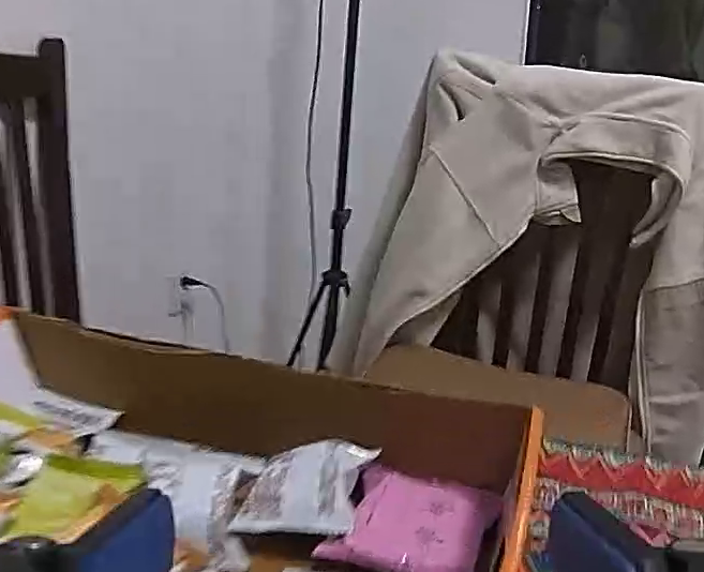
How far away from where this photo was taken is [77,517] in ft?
1.101

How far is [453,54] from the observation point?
1.112 m

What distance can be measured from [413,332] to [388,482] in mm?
768

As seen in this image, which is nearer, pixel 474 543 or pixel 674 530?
pixel 474 543

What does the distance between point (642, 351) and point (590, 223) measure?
0.640 feet

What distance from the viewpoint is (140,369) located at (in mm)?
443

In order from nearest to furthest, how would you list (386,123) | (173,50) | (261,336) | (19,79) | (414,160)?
(19,79) → (414,160) → (173,50) → (386,123) → (261,336)

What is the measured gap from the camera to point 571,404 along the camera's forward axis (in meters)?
1.056

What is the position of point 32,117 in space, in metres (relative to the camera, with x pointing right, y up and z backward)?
(-0.465, 0.249, -1.079)

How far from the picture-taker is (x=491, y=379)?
1111 mm

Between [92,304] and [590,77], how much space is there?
2.954ft

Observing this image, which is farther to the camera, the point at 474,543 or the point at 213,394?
the point at 213,394

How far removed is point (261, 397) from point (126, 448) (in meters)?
0.078

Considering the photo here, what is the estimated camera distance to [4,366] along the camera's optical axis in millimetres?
452

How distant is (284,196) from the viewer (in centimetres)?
192.1

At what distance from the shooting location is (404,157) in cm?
117.9

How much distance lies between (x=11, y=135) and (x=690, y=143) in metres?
0.933

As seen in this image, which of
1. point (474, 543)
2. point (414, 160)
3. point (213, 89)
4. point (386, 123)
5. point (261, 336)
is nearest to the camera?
point (474, 543)

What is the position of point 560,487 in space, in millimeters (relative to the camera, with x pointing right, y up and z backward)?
(121, -117, -440)

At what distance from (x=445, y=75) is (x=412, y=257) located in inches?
10.51

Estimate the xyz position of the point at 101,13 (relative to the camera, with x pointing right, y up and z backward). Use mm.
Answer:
(-415, 454, -1221)

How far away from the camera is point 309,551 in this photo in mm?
363
